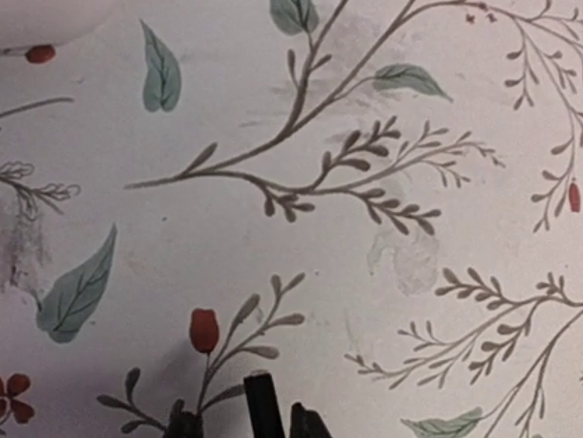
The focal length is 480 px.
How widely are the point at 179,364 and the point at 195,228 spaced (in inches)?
1.36

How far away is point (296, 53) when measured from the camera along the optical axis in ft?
0.418

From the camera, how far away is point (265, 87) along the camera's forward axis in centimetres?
12.4

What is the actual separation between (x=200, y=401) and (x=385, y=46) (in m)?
0.112

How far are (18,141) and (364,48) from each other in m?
0.100

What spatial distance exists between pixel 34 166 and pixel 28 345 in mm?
45

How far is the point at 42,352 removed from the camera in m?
0.103

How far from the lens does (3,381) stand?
0.327ft

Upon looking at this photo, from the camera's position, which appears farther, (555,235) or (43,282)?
(555,235)

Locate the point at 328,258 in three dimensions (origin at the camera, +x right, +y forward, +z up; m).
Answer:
(0.010, 0.124, -0.010)

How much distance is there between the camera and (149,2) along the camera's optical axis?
0.118 metres

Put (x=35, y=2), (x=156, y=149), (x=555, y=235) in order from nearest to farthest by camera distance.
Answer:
(x=35, y=2), (x=156, y=149), (x=555, y=235)

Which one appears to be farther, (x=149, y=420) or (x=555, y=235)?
(x=555, y=235)

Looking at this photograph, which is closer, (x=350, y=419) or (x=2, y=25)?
(x=2, y=25)

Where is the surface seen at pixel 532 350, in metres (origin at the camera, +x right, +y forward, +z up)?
(0.080, 0.140, -0.044)

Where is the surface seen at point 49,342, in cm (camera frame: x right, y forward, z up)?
(-5.9, 10.4, -3.1)

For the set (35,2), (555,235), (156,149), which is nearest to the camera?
(35,2)

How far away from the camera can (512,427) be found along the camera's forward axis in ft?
0.448

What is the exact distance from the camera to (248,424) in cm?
11.5

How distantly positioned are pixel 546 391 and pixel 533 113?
9.5 cm

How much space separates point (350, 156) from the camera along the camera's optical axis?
0.129 m

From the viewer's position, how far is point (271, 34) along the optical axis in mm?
126
